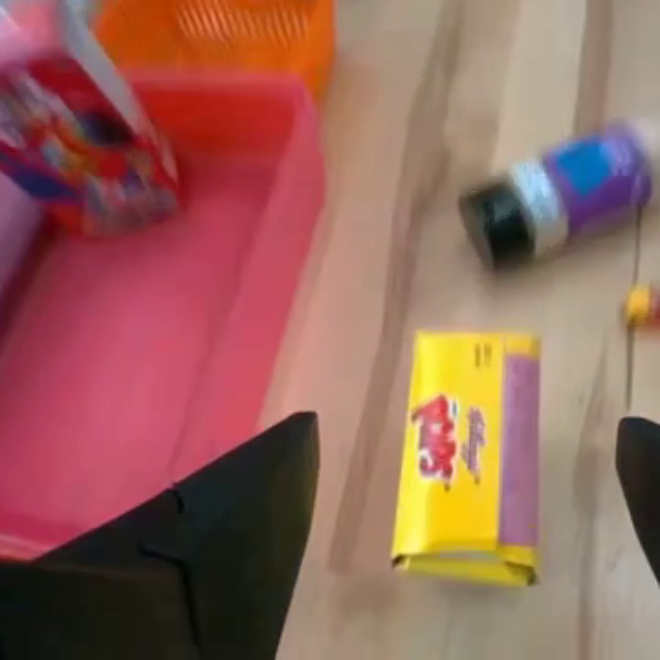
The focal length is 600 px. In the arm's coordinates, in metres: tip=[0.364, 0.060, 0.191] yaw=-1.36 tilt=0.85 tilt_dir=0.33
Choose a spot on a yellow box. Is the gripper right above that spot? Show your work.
Yellow box: pixel (466, 519)
Spot straight below the gripper: (483, 509)
Gap right in the picture ~ -0.005 m
Gap up in the picture ~ -0.003 m
Picture right, in the arm's axes = (cos(yaw), sin(yaw)) = (cos(-1.36), sin(-1.36)) = (0.209, -0.978)
Picture up, in the arm's axes = (-sin(yaw), cos(yaw)) = (0.978, 0.209)
Move = gap right * picture right + gap up * picture up = -0.005 * (0.209, -0.978) + (-0.003) * (0.978, 0.209) = (-0.004, 0.004) m
Goal = tip + move = (0.364, 0.060) + (-0.004, 0.004) = (0.360, 0.064) m
Distance to move = sqrt((-0.004)**2 + 0.004**2) = 0.006 m
Lined up (within 0.02 m)? 0.006 < 0.02, so yes
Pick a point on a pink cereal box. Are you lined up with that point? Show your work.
Pink cereal box: pixel (17, 79)
Spot straight below the gripper: (483, 509)
Gap right in the picture ~ -0.207 m
Gap up in the picture ~ 0.201 m
Picture right, in the arm's axes = (cos(yaw), sin(yaw)) = (cos(-1.36), sin(-1.36)) = (0.209, -0.978)
Picture up, in the arm's axes = (-sin(yaw), cos(yaw)) = (0.978, 0.209)
Move = gap right * picture right + gap up * picture up = -0.207 * (0.209, -0.978) + 0.201 * (0.978, 0.209) = (0.153, 0.244) m
Goal = tip + move = (0.364, 0.060) + (0.153, 0.244) = (0.517, 0.304) m
Distance to move = sqrt(0.153**2 + 0.244**2) = 0.288 m
Lined up (within 0.02 m)? 0.288 >= 0.02, so no
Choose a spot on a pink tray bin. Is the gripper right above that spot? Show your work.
Pink tray bin: pixel (63, 373)
Spot straight below the gripper: (483, 509)
Gap right in the picture ~ -0.241 m
Gap up in the picture ~ 0.108 m
Picture right, in the arm's axes = (cos(yaw), sin(yaw)) = (cos(-1.36), sin(-1.36)) = (0.209, -0.978)
Picture up, in the arm's axes = (-sin(yaw), cos(yaw)) = (0.978, 0.209)
Move = gap right * picture right + gap up * picture up = -0.241 * (0.209, -0.978) + 0.108 * (0.978, 0.209) = (0.055, 0.258) m
Goal = tip + move = (0.364, 0.060) + (0.055, 0.258) = (0.419, 0.318) m
Distance to move = sqrt(0.055**2 + 0.258**2) = 0.264 m
Lined up (within 0.02 m)? 0.264 >= 0.02, so no
